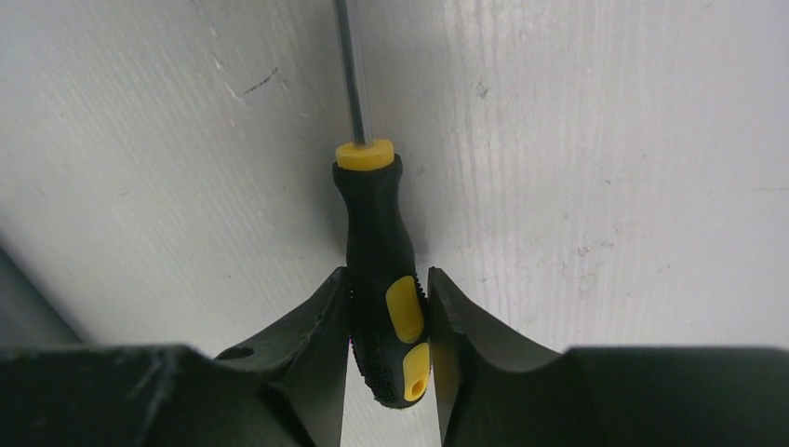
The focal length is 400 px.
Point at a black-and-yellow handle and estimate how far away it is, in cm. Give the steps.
Location: (387, 295)
Edge pixels: (349, 278), (415, 270)
Size in pixels = sqrt((415 - 349)**2 + (278 - 270)**2) = 66 px
True size ~ 2.1 cm
Distance from the camera = focal length * true size / size in pixels = 400 * 2.1 / 66 = 12.7 cm
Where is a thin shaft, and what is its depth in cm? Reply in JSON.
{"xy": [343, 20], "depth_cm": 11.0}
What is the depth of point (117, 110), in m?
0.122
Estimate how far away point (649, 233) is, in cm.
15.4
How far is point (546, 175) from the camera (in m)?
0.139
